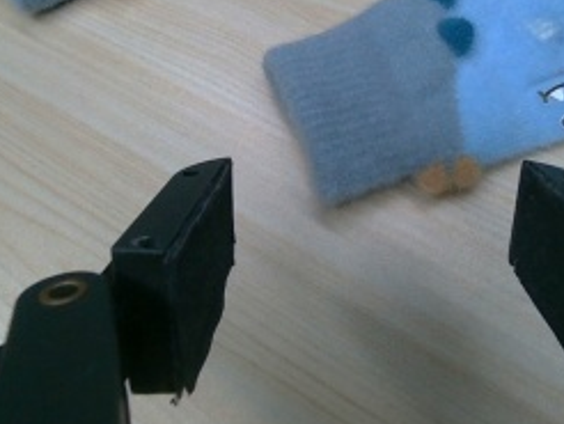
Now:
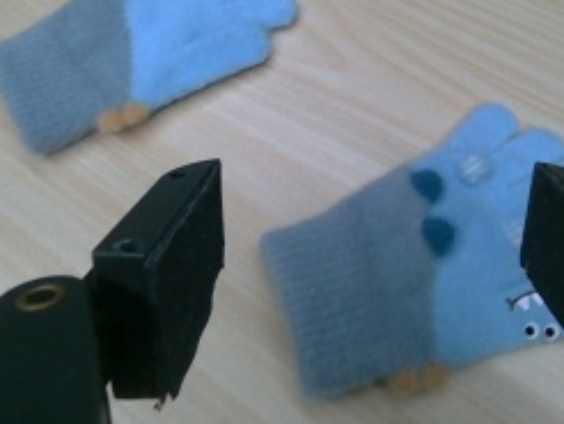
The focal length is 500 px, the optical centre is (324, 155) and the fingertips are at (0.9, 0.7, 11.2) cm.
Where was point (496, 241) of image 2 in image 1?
[520, 38]
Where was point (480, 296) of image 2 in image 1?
[509, 90]
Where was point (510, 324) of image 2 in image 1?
[545, 115]
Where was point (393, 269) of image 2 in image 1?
[409, 71]
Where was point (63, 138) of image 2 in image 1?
out of view
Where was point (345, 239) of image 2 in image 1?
[355, 48]
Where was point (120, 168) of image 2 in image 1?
[114, 23]
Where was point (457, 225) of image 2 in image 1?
[476, 27]
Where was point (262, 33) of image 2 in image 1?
out of view
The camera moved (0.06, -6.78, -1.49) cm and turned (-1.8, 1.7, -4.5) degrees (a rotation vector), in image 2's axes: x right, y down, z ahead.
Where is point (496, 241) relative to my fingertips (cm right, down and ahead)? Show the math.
In image 1: (520, 38)
Lens distortion: small
Without the rotation = (520, 38) rotated by (1.8, -1.7, 4.5) degrees = (514, 38)
Shift in y = 38 - 241 = -203 px
Pixels from centre = 38 - 155 = -117 px
Depth = (focal length * move down - pixels from centre * move ahead) / shift = (500 * (-6.78) - (-117) * (-1.49)) / (-203) = (-3390 - 174.33) / (-203) = -3564.33 / (-203) = 17.6 cm
Right of the camera = (x - centre x) * depth / focal length = (496 - 324) * 17.6 / 500 = 6.1 cm
Down from the camera = (y - centre y) * depth / focal length = (241 - 155) * 17.6 / 500 = 3.0 cm
Offset = (right, down, depth) - fingertips = (6.1, 3.0, 17.6) - (0.9, 0.7, 11.2) = (5.2, 2.3, 6.4) cm
Between the fingers? no
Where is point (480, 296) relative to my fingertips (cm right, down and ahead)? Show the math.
In image 1: (509, 90)
Lens distortion: small
Without the rotation = (509, 90) rotated by (1.8, -1.7, 4.5) degrees = (498, 89)
Shift in y = 89 - 296 = -207 px
Pixels from centre = 89 - 155 = -66 px
Depth = (focal length * move down - pixels from centre * move ahead) / shift = (500 * (-6.78) - (-66) * (-1.49)) / (-207) = (-3390 - 98.34) / (-207) = -3488.34 / (-207) = 16.9 cm
Right of the camera = (x - centre x) * depth / focal length = (480 - 324) * 16.9 / 500 = 5.3 cm
Down from the camera = (y - centre y) * depth / focal length = (296 - 155) * 16.9 / 500 = 4.8 cm
Offset = (right, down, depth) - fingertips = (5.3, 4.8, 16.9) - (0.9, 0.7, 11.2) = (4.4, 4.1, 5.7) cm
Between the fingers? no
